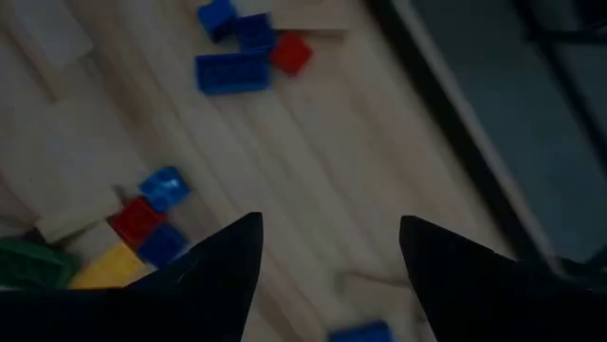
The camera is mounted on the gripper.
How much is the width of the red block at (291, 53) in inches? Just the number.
1.2
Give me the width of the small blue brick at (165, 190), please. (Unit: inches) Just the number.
1.4
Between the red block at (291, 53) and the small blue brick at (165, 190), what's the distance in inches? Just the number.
6.8
